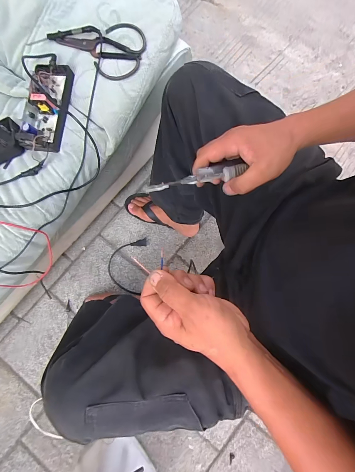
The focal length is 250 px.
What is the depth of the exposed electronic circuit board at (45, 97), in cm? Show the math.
Edges: (49, 53), (41, 151)
True size ≈ 19.1 cm
Apparent size = √((49 - 41)² + (151 - 53)²) = 98 px
Depth = focal length · true size / apparent size = 250 · 19.1 / 98 = 48.7 cm
